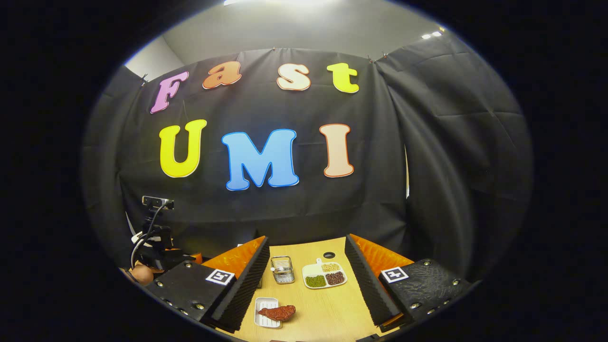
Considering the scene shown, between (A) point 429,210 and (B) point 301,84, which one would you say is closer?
(A) point 429,210

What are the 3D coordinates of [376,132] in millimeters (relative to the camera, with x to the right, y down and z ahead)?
(410, -269, 767)

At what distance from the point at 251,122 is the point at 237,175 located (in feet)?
0.98

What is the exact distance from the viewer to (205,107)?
0.58 meters

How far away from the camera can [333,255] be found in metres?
0.59

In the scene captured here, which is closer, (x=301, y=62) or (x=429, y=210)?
(x=429, y=210)

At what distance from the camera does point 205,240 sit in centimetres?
62.2

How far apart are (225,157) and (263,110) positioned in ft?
1.06

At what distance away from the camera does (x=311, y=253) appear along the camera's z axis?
0.62m

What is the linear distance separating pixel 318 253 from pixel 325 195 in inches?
13.06

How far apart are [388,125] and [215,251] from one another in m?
1.28

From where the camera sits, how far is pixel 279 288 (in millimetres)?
390

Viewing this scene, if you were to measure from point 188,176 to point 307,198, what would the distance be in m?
0.62

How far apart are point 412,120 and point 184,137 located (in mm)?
1219

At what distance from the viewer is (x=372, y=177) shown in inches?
30.75

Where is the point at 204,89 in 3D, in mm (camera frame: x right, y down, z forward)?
(-550, -524, 567)

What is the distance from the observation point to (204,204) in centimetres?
62.7

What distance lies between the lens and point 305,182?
74.3cm

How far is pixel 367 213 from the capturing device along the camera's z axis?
790 millimetres

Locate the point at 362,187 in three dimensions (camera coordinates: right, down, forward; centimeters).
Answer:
(31.9, 8.7, 79.9)

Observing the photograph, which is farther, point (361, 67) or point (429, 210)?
point (361, 67)
